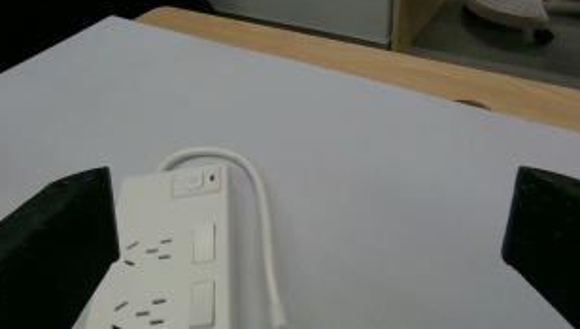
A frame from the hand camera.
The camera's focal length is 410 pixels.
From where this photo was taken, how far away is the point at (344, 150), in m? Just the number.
0.359
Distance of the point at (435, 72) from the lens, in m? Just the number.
0.470
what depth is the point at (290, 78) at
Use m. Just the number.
0.454
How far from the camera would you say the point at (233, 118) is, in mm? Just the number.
411
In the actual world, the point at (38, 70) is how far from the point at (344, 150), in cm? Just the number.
44.2
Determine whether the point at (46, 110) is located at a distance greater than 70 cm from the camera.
no
